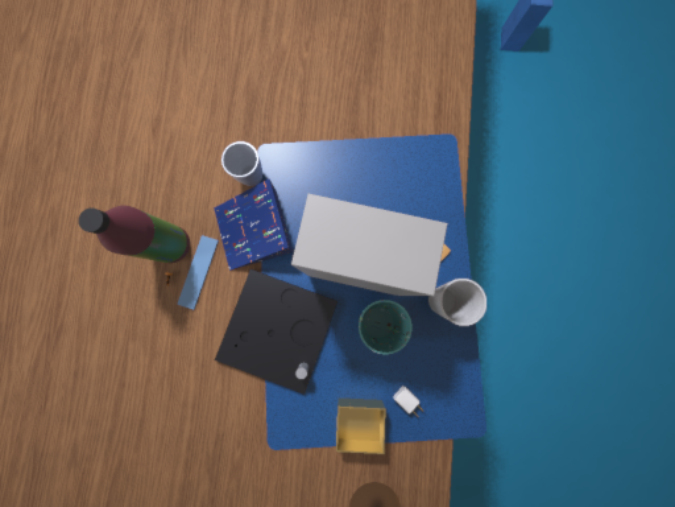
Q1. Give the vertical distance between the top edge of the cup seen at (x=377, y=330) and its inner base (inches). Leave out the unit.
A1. 3.4

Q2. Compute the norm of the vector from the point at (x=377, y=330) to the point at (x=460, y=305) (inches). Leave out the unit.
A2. 5.8

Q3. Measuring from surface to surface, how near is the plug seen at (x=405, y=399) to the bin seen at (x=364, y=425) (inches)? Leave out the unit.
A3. 0.8

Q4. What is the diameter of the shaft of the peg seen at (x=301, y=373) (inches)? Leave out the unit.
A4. 0.7

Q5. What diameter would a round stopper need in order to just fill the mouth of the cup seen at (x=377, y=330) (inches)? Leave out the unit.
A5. 2.9

